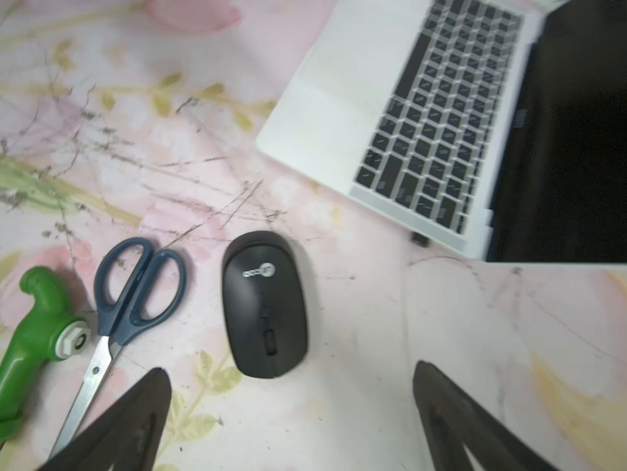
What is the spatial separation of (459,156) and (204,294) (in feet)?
0.842

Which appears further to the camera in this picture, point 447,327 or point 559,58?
point 559,58

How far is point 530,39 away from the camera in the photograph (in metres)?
0.317

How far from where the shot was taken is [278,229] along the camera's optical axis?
0.225 m

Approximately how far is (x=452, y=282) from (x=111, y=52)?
0.384 meters

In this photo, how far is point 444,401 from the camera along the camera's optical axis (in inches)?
3.24

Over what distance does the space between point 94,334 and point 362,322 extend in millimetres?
203

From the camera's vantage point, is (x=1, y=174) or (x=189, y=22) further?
(x=189, y=22)

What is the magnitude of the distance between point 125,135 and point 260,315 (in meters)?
0.198

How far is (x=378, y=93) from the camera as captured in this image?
268 mm

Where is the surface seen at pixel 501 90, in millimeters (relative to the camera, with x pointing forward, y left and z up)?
(290, -193, 140)

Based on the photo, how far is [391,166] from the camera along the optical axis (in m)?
0.247

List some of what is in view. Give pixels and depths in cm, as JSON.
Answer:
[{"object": "green plastic tap", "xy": [27, 338], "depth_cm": 15.4}, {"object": "blue-handled scissors", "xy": [138, 281], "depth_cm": 18.7}, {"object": "small dark grey oval mouse", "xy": [265, 303], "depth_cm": 18.1}]

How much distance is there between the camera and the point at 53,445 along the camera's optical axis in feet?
0.527

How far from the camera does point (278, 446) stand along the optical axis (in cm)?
18.5

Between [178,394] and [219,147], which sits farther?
[219,147]

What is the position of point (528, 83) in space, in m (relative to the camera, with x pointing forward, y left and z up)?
(0.293, -0.222, 0.148)

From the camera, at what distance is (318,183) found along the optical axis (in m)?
0.241
